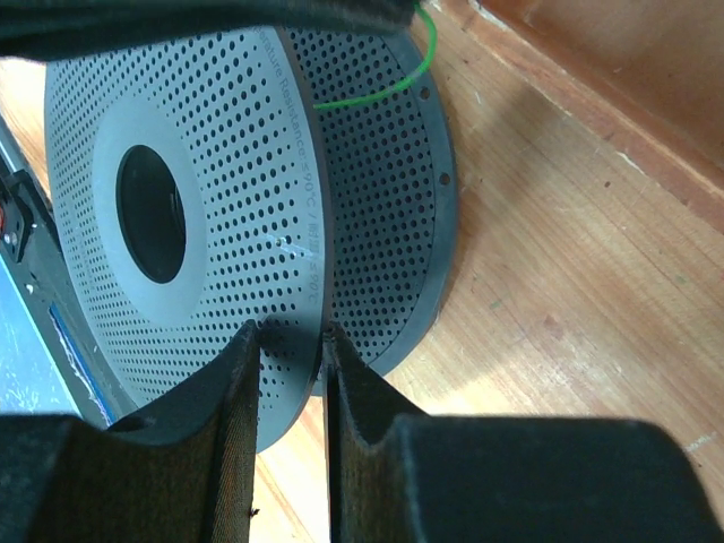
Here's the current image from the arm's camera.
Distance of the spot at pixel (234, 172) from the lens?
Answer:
5.5 inches
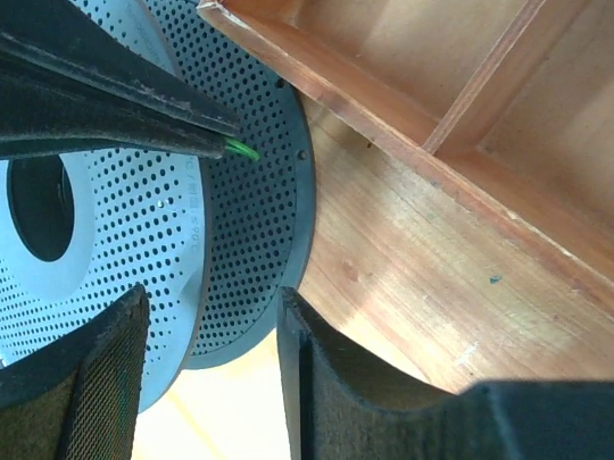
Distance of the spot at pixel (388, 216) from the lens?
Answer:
7.3 inches
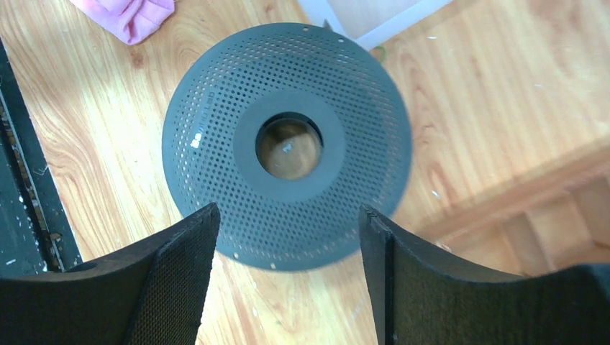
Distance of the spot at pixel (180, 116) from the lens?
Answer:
9.5 inches
